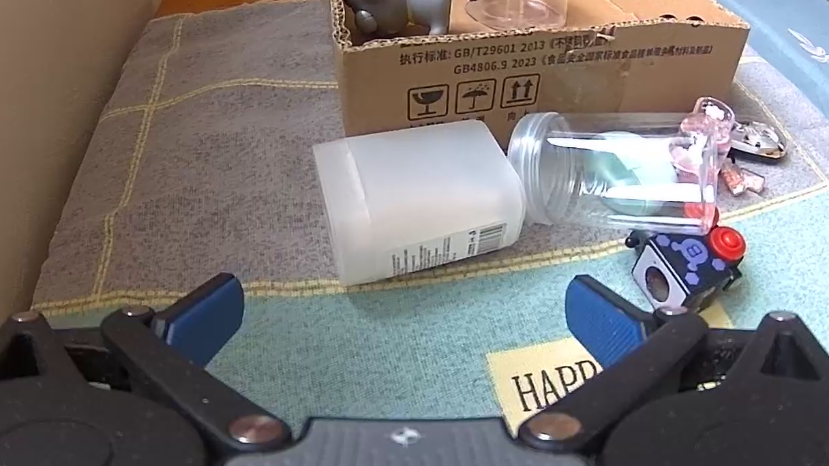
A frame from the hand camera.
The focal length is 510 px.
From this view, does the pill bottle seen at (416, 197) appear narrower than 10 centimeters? Yes
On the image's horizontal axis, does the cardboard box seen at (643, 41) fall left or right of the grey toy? right
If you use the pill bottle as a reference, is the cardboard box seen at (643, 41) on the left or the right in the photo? right
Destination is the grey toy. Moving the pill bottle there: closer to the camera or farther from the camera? farther
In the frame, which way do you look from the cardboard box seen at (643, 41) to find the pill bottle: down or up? down
